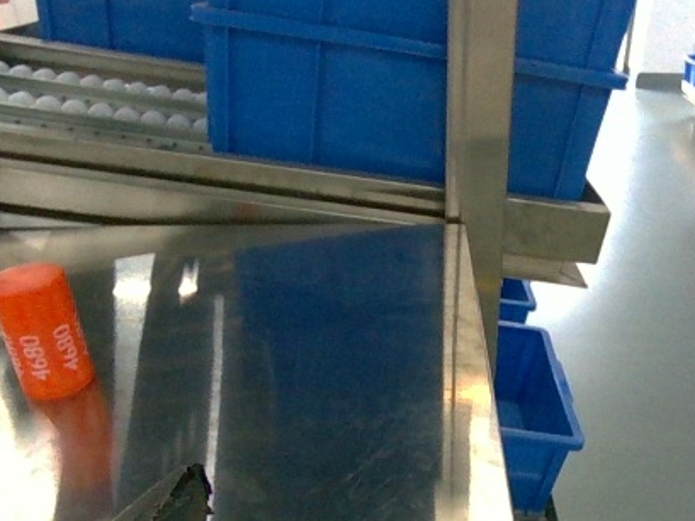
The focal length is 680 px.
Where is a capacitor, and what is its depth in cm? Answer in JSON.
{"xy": [39, 333], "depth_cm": 43.8}
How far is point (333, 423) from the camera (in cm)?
44.2
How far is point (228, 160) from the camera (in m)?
0.759
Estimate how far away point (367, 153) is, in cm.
80.2
